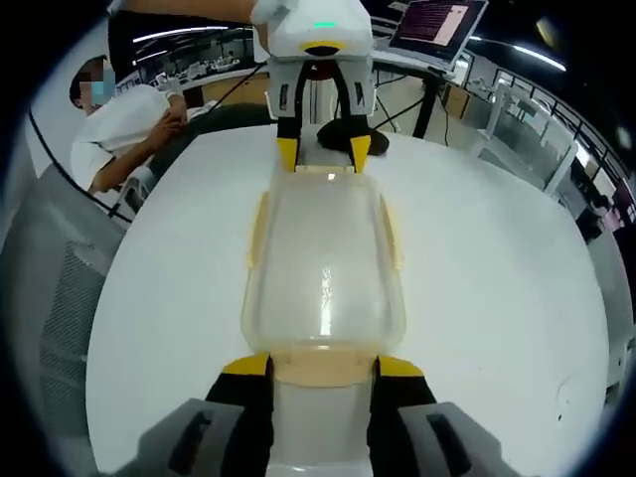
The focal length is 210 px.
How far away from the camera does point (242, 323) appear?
0.440ft

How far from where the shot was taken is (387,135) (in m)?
0.307

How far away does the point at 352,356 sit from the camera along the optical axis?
0.351 feet

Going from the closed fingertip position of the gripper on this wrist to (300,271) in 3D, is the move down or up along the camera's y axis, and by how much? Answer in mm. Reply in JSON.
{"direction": "up", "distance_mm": 43}

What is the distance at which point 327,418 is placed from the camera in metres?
0.105

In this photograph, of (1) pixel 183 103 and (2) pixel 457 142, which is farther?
(2) pixel 457 142

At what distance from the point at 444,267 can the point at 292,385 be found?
0.526ft

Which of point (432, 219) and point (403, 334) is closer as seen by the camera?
point (403, 334)

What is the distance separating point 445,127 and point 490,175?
9.261 ft

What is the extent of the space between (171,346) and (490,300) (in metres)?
0.286

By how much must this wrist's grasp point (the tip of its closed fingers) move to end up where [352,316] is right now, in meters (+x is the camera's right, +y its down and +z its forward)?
(0.010, -0.016, 0.000)

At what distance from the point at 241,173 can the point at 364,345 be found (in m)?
0.229

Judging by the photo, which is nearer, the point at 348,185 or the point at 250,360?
the point at 250,360

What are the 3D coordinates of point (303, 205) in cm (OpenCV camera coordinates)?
(-1.3, -4.2, 17.7)

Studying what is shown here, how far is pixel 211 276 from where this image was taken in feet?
0.517

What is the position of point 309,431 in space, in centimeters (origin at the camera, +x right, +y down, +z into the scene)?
(-0.6, 11.5, 10.0)

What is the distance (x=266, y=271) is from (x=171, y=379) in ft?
0.389

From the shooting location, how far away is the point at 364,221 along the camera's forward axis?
169 mm

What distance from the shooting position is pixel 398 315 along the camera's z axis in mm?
140

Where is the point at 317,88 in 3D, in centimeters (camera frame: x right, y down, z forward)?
(-1.3, -124.3, 121.3)

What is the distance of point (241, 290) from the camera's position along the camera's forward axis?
0.153 m

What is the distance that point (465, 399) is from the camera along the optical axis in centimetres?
10.4

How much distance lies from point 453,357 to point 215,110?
0.895 metres

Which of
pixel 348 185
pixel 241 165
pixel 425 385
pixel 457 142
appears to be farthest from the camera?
pixel 457 142

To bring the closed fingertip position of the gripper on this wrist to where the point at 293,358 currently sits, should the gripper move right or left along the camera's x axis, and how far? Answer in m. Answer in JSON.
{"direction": "left", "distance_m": 0.026}

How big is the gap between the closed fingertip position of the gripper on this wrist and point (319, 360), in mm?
24

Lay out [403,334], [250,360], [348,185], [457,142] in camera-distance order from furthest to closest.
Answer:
[457,142] → [348,185] → [403,334] → [250,360]
